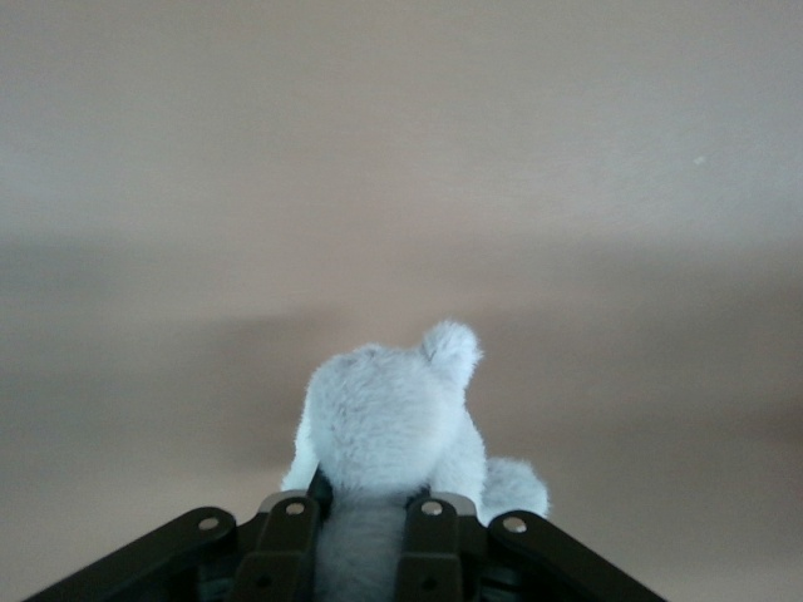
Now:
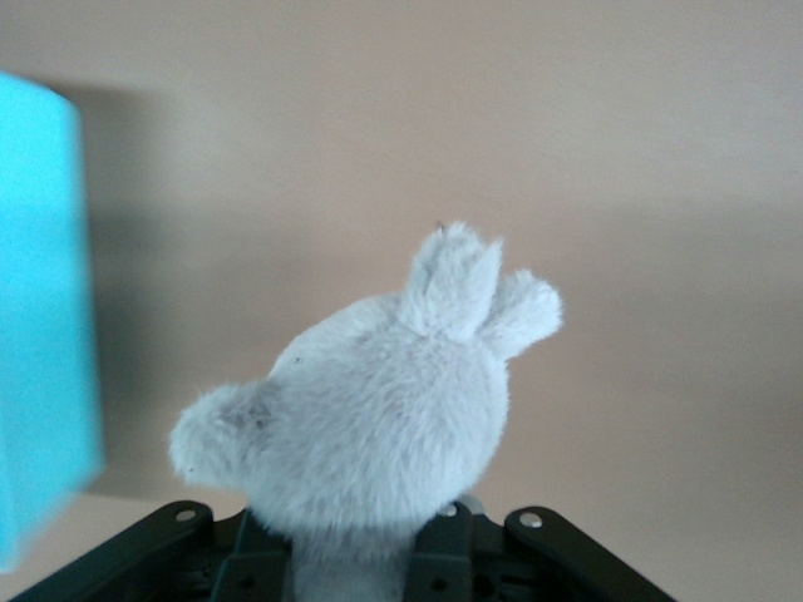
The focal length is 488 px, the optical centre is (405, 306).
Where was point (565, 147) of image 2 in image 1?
[431, 203]
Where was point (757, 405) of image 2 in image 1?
[642, 468]
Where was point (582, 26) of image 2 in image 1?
[442, 74]
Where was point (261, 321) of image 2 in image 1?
[65, 420]
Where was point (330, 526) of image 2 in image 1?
moved
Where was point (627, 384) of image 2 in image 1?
[514, 459]
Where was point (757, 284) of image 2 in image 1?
[633, 344]
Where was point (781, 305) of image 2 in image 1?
[656, 364]
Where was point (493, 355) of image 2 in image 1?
moved
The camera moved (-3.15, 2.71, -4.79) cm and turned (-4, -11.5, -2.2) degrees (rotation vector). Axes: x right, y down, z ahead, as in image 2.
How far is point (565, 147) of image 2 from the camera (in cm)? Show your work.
Same point in image 1: (431, 203)
Lens distortion: small
Corrected for the turn = (431, 203) rotated by (4, 11.5, 2.2) degrees = (538, 166)
Disparity in x = 538 - 565 = -27 px
Pixels from centre = 538 - 405 = 133 px
Depth = (focal length * move right - pixels from centre * move ahead) / disparity = (488 * (-3.15) - 133 * (-4.79)) / (-27) = (-1537.2 - (-637.07)) / (-27) = -900.13 / (-27) = 33.3 cm
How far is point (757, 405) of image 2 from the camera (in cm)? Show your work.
Same point in image 1: (642, 468)
Lens distortion: small
Corrected for the turn = (642, 468) rotated by (4, 11.5, 2.2) degrees = (764, 461)
Disparity in y = 461 - 405 = 56 px
Pixels from centre = 461 - 306 = 155 px
Depth = (focal length * move down - pixels from centre * move ahead) / disparity = (488 * 2.71 - 155 * (-4.79)) / 56 = (1322.48 - (-742.45)) / 56 = 2064.93 / 56 = 36.9 cm
